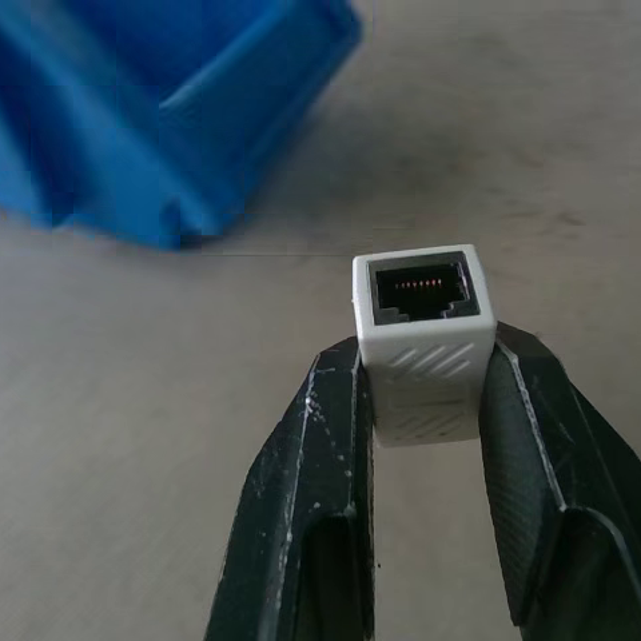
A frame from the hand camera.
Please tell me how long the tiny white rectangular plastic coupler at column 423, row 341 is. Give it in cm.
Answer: around 3 centimeters
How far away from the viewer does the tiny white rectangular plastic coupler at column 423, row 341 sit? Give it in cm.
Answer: around 8 centimeters
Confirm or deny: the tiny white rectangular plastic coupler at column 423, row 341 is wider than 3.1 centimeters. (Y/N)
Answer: N
